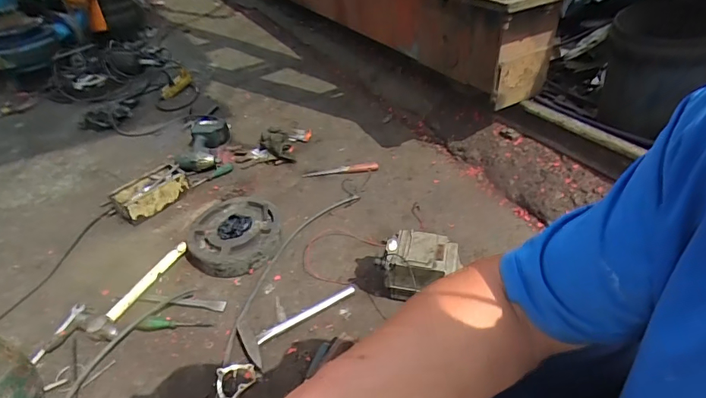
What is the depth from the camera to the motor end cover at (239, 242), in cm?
105.1
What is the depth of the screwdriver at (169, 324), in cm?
88.6
